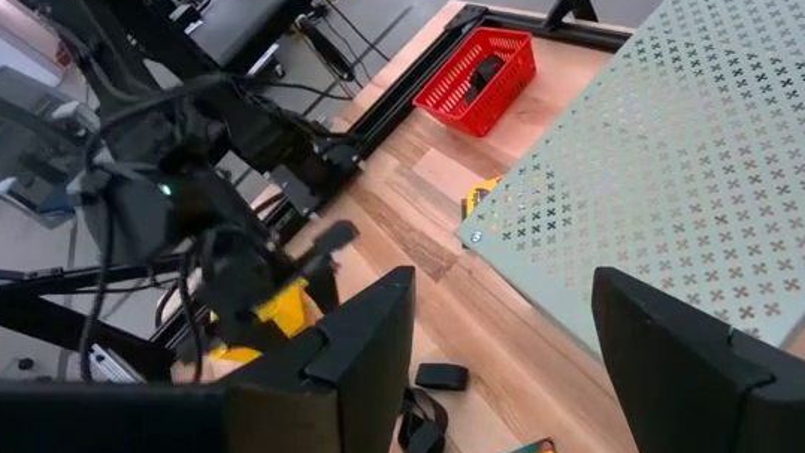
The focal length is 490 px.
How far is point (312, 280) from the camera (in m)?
0.426
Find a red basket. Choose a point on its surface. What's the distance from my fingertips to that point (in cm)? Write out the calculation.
Where the fingertips would meet: at (506, 286), depth ≈ 10.9 cm
Red basket: at (439, 97), depth ≈ 69.9 cm
Forward = object depth - fingertip depth = 69.9 - 10.9 = 59.0 cm
Right of the fingertips ≈ -3.9 cm
Down from the fingertips ≈ -17.0 cm
Total distance = √(forward² + right² + down²) = √(59.0² + (-3.9)² + (-17.0)²) = 61.5 cm
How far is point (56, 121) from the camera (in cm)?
297.8
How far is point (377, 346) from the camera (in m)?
0.074
